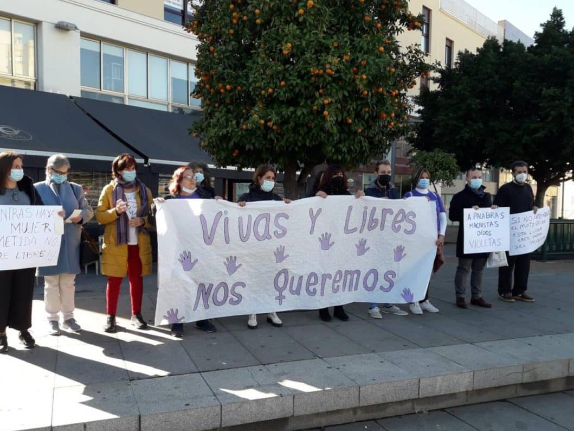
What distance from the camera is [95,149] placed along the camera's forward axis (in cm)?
1037

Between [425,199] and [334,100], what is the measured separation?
72.4 inches

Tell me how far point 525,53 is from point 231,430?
16.4 metres

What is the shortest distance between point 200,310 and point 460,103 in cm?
1438

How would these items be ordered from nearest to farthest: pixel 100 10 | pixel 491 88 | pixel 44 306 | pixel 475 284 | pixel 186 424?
pixel 186 424 → pixel 44 306 → pixel 475 284 → pixel 100 10 → pixel 491 88

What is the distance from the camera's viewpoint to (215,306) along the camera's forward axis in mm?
5481

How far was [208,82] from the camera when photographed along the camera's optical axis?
7905 millimetres

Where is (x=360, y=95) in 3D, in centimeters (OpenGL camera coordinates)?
(104, 171, -727)

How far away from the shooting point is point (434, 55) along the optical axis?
26.5 metres

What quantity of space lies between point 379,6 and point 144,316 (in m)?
5.71

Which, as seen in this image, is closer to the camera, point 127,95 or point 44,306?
point 44,306

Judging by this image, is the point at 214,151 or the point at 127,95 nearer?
the point at 214,151

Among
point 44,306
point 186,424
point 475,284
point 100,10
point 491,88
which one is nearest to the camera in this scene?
point 186,424

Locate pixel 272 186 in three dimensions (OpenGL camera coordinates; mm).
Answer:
(-164, 335, -5854)

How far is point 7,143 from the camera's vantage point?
907 centimetres

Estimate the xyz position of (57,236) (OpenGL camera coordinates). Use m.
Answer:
(-2.26, -0.20, -4.92)

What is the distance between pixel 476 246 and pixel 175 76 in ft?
35.1

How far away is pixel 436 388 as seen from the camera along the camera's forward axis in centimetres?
443

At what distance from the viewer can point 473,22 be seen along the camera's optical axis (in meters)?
30.5

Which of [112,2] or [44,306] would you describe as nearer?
[44,306]

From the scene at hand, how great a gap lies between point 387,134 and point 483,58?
11.2 metres

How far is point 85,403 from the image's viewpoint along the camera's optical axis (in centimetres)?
365

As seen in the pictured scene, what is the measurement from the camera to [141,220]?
17.4 ft
